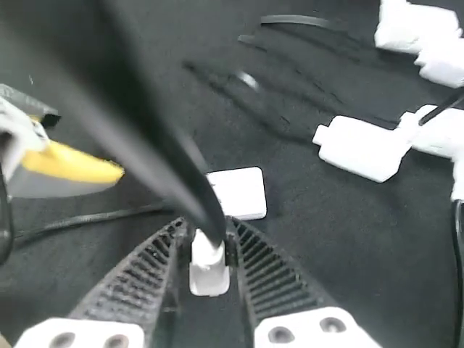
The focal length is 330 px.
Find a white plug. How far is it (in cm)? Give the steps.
Location: (209, 274)
Edge pixels: (191, 261), (225, 263)
Apparent size = sqrt((225 - 191)**2 + (263 - 261)**2) = 34 px
True size ~ 1.2 cm
Distance = focal length * true size / apparent size = 330 * 1.2 / 34 = 11.6 cm
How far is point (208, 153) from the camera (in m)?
0.24
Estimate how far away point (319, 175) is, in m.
0.23
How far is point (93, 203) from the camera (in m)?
0.23
